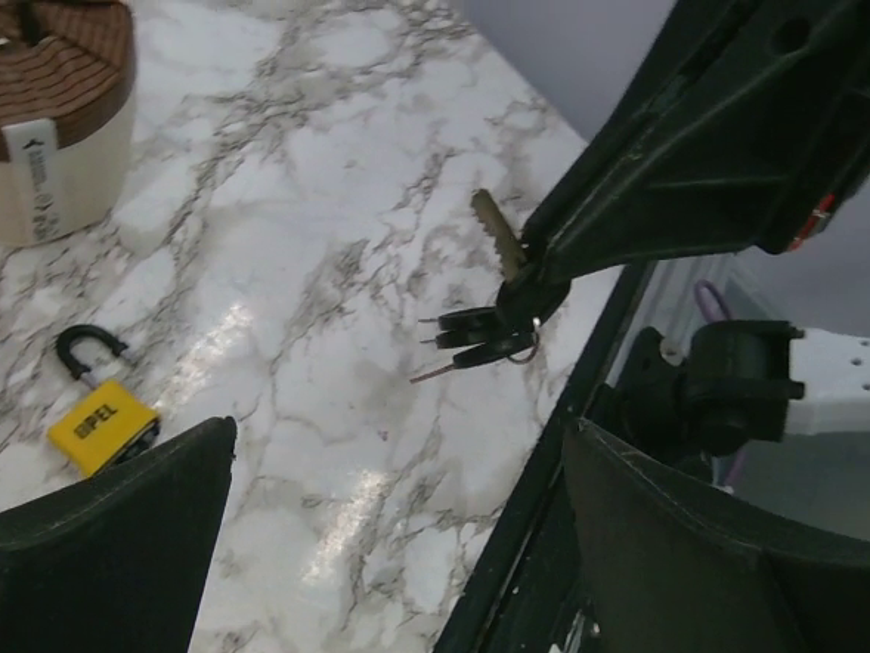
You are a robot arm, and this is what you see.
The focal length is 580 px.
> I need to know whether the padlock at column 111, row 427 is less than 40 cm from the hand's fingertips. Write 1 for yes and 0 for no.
1
